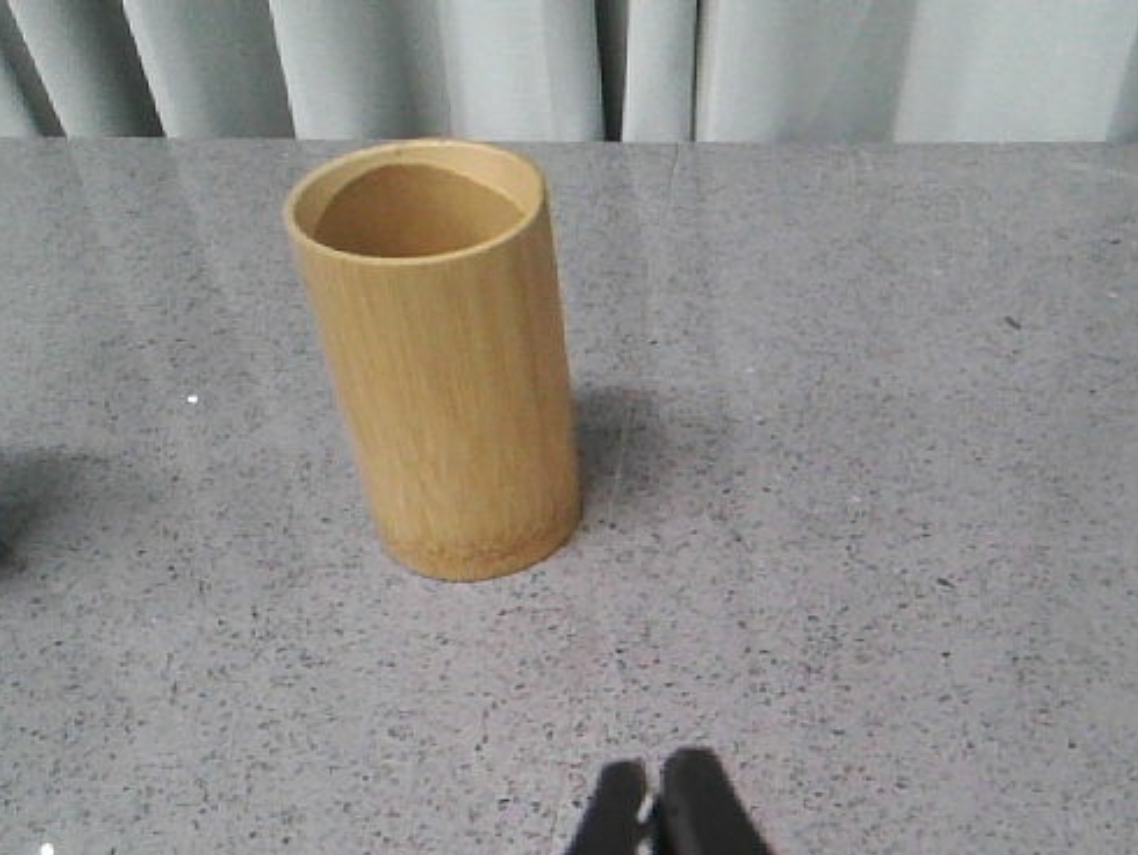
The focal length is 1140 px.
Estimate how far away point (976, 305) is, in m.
0.534
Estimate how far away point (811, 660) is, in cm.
37.8
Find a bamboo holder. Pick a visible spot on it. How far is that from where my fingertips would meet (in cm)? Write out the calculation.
Where the fingertips would meet: pixel (682, 844), depth ≈ 11.7 cm
Bamboo holder: pixel (419, 233), depth ≈ 39.4 cm
Forward = object depth - fingertip depth = 39.4 - 11.7 = 27.7 cm
Right of the fingertips ≈ -8.3 cm
Down from the fingertips ≈ -13.4 cm
Distance = sqrt(forward^2 + right^2 + down^2) = sqrt(27.7^2 + (-8.3)^2 + (-13.4)^2) = 31.9 cm
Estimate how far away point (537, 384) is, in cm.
36.6
